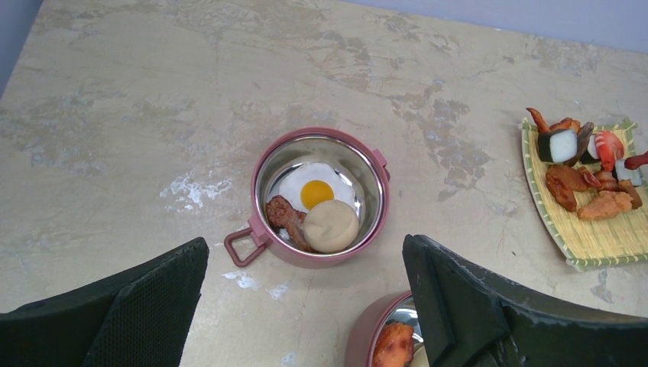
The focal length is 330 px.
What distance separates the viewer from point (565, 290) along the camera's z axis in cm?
42.3

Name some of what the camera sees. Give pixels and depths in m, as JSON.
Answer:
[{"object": "fried egg", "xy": [315, 193], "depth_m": 0.385}, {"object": "bun", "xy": [331, 226], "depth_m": 0.331}]

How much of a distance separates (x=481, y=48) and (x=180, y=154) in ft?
1.681

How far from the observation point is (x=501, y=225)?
44.0cm

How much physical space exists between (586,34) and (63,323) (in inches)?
32.50

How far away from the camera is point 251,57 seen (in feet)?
1.508

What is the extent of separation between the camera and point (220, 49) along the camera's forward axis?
0.455 metres

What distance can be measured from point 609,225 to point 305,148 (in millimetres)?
451

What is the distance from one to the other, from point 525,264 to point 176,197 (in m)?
0.442

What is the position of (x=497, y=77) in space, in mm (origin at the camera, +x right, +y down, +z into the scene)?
(281, -181, 542)

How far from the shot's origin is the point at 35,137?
36.3cm

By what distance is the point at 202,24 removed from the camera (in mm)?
465

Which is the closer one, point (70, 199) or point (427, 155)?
point (70, 199)

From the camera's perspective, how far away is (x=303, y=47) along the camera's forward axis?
485 mm

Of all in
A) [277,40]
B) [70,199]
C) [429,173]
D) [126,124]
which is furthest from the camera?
[277,40]

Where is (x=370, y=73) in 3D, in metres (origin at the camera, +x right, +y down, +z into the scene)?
(0.063, -0.169, 0.492)

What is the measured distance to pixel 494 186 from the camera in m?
0.461

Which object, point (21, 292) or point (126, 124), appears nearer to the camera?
point (21, 292)
